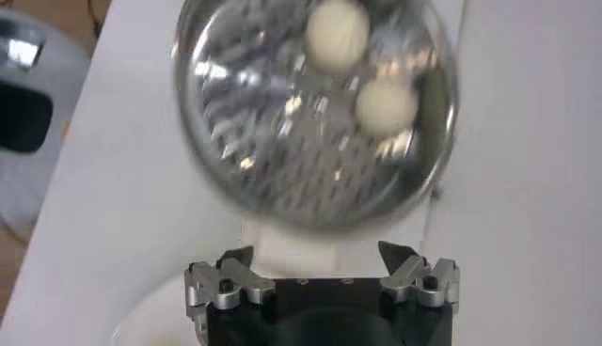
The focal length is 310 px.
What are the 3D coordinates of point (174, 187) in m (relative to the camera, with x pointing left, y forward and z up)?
(0.187, 0.450, -0.013)

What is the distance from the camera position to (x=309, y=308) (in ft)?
0.473

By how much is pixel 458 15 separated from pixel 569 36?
243 mm

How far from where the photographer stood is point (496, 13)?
1.872 ft

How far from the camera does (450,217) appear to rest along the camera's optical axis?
1.795 feet

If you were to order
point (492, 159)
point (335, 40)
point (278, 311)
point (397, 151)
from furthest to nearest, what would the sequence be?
point (492, 159) → point (397, 151) → point (335, 40) → point (278, 311)

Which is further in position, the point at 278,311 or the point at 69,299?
the point at 69,299

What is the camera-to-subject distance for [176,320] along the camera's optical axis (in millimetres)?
431

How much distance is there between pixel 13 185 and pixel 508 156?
1147 mm

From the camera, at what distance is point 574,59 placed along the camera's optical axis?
424 mm

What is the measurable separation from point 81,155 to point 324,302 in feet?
1.380

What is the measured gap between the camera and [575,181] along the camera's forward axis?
0.383 meters

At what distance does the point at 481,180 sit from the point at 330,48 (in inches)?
13.89

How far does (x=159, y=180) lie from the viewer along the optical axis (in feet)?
1.457

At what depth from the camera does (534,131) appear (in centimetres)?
44.9

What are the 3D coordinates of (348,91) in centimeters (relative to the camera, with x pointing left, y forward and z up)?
(-5.1, 35.2, 9.9)

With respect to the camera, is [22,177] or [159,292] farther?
[22,177]
